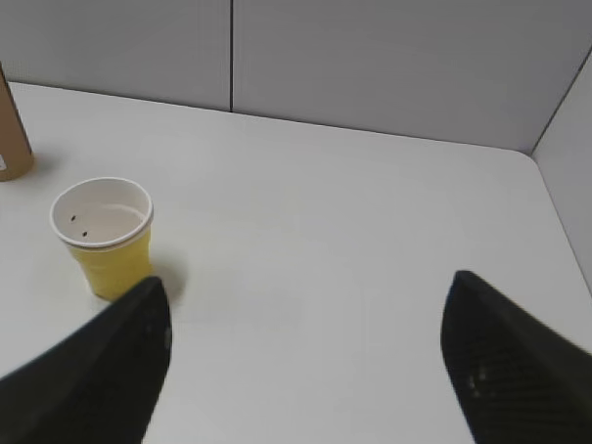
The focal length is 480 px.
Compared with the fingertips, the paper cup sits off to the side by one hundred sixty-five millimetres to the left.
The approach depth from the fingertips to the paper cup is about two hundred sixty-one millimetres.
